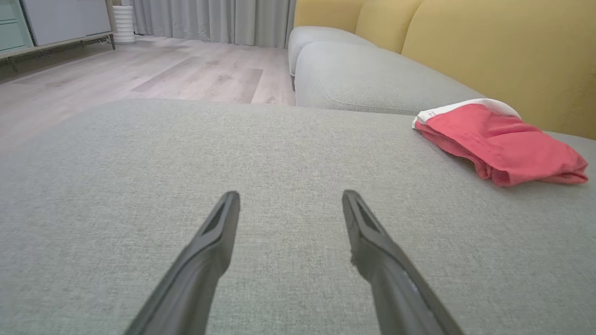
camera-nearest of point (268, 129) and point (127, 27): point (268, 129)
camera-nearest of point (560, 208) and point (163, 29): point (560, 208)
camera-nearest of point (304, 24) and point (187, 79): point (187, 79)
point (475, 163) depth value: 28 cm
